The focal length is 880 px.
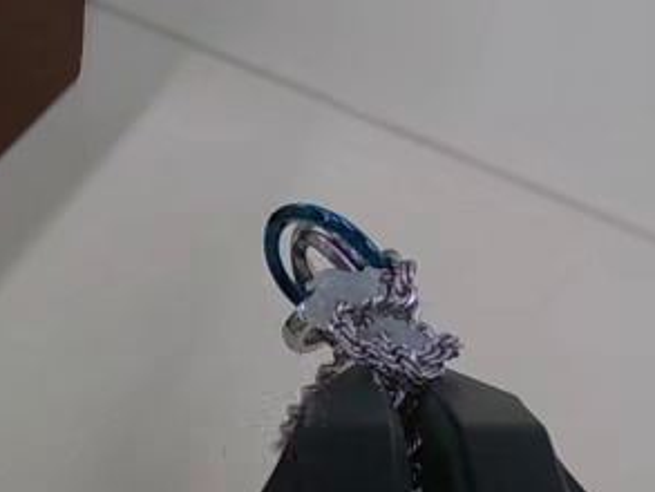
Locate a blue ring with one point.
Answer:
[325,215]

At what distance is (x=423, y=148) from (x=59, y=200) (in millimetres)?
107

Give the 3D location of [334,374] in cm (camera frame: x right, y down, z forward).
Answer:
(0.1, 1.4, 9.6)

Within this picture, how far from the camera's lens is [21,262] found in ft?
0.655

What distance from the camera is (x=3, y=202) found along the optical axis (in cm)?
21.0

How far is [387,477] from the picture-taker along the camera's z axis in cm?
7.2

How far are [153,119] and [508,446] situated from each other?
0.605 ft

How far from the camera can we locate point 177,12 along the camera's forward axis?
0.274 metres

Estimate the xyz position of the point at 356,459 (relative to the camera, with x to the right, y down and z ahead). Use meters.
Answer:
(0.003, 0.018, 0.074)

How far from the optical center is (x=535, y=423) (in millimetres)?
80

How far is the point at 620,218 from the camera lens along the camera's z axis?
0.869 ft

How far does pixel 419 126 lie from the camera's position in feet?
0.884

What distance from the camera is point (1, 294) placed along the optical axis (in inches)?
7.59
